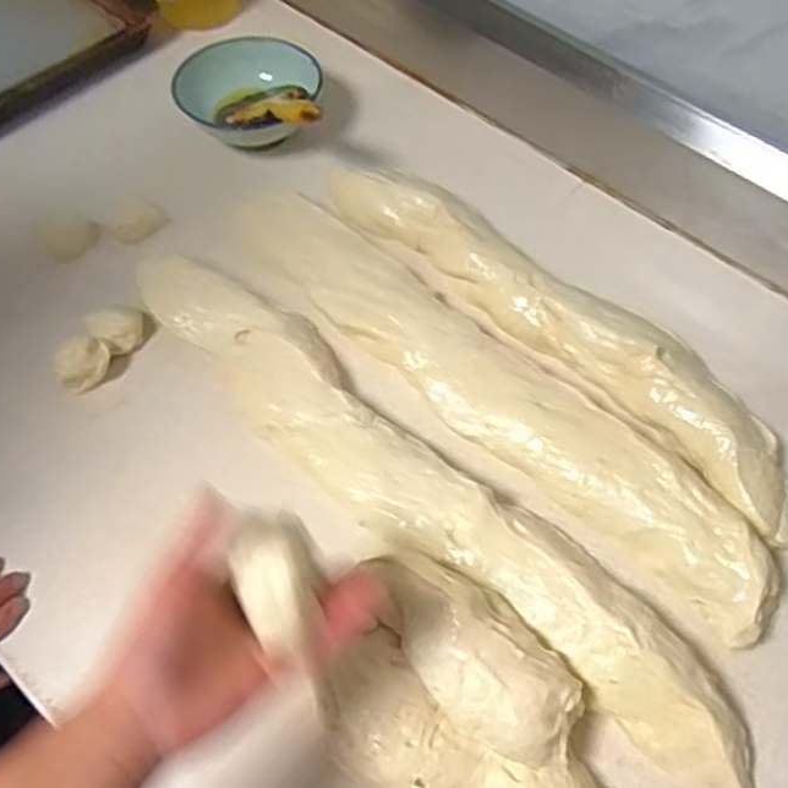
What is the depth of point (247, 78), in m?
0.859
